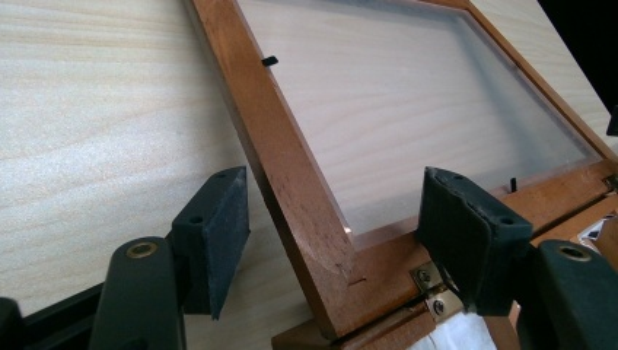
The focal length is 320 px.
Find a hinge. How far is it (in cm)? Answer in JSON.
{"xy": [443, 302], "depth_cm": 9.5}
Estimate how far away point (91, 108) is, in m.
0.117
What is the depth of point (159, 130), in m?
0.126
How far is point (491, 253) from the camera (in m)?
0.067
